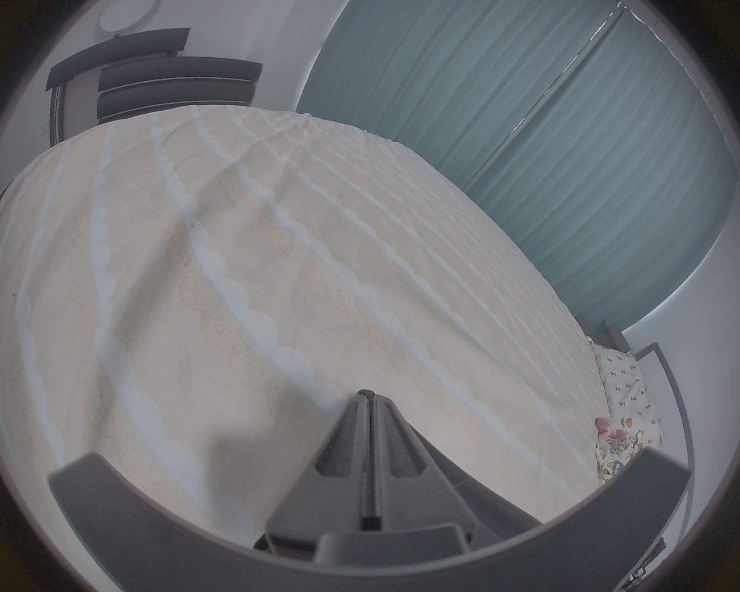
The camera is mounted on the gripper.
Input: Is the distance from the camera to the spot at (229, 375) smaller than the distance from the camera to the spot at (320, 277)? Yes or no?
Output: Yes.
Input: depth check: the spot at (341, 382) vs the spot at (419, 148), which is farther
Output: The spot at (419, 148).
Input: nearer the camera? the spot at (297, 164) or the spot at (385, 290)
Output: The spot at (385, 290).
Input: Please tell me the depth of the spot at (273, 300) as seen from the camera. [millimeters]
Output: Approximately 120 mm.
